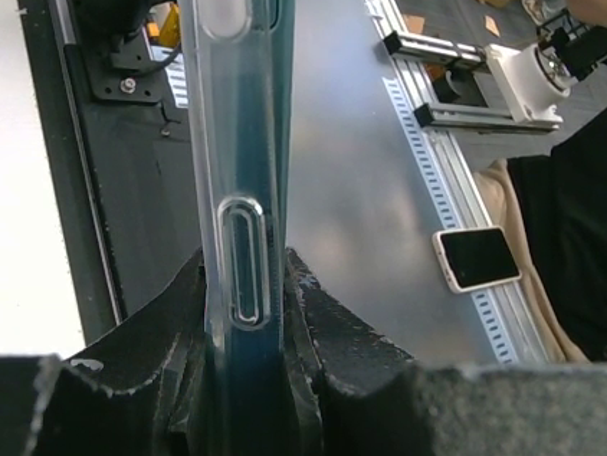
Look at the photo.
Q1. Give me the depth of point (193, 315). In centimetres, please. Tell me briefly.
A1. I'd estimate 9.6 cm.

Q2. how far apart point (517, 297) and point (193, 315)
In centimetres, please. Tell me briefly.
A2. approx 75.3 cm

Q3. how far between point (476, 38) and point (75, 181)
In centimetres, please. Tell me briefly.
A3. 288.3 cm or so.

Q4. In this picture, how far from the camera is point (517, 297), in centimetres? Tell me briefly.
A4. Roughly 78.2 cm from the viewpoint.

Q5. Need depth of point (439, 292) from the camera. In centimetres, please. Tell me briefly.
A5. Maybe 68.4 cm.

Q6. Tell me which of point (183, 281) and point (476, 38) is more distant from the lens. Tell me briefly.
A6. Point (476, 38) is the farther one.

